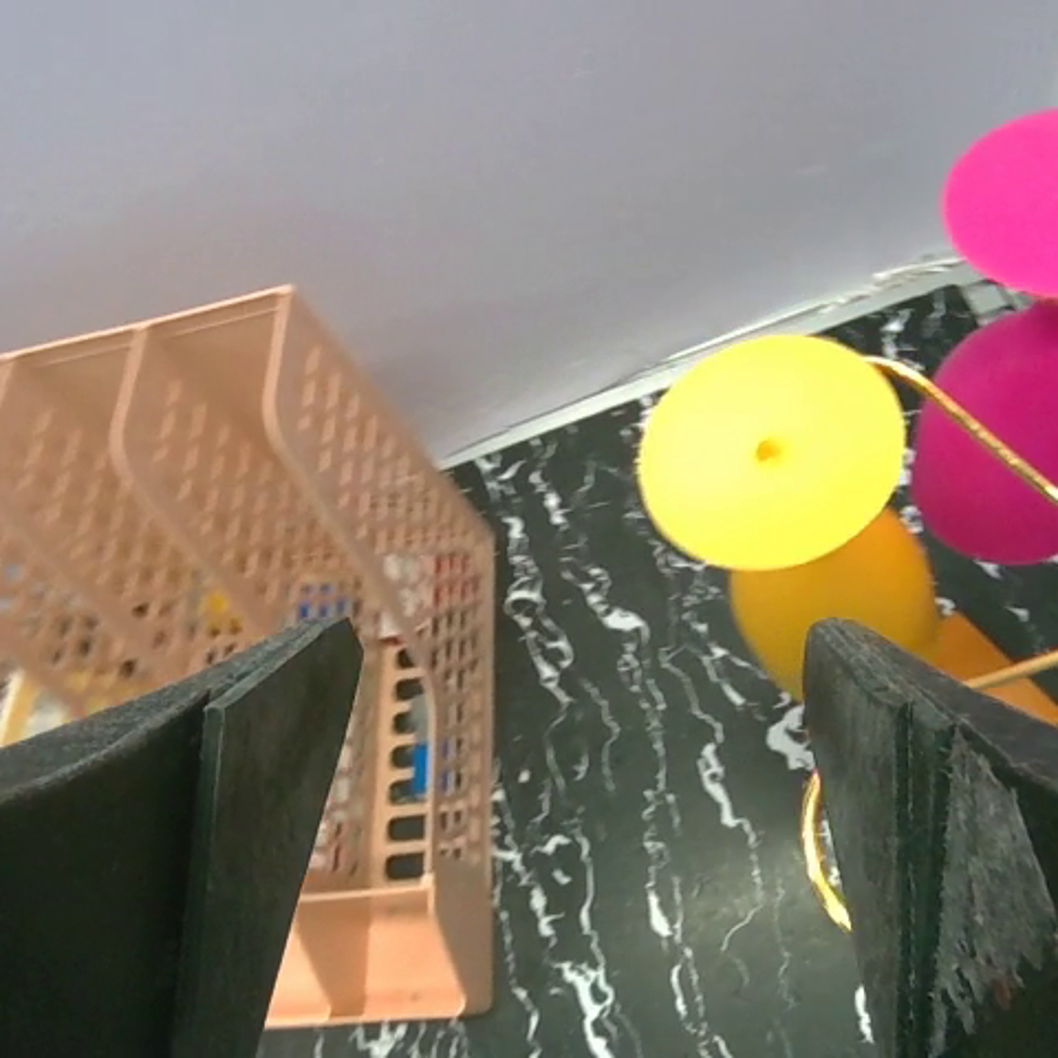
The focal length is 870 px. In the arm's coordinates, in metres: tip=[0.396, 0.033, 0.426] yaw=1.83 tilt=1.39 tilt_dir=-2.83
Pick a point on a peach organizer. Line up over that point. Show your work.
Peach organizer: at (148, 494)
Where the gripper would land: (787, 893)
Offset right in the image ≈ -0.262 m
Offset up in the image ≈ 0.160 m
Image right, in the arm's axes = (cos(yaw), sin(yaw)) = (cos(1.83), sin(1.83)) = (-0.256, 0.967)
Image up, in the arm's axes = (-sin(yaw), cos(yaw)) = (-0.967, -0.256)
Move = offset right · image right + offset up · image up = -0.262 · (-0.256, 0.967) + 0.160 · (-0.967, -0.256) = (-0.088, -0.294) m
New position = tip + move = (0.396, 0.033) + (-0.088, -0.294) = (0.308, -0.261) m
Distance to move = √((-0.088)² + (-0.294)²) = 0.307 m
Already lined up (within 0.02 m)? 0.307 ≥ 0.02, so no
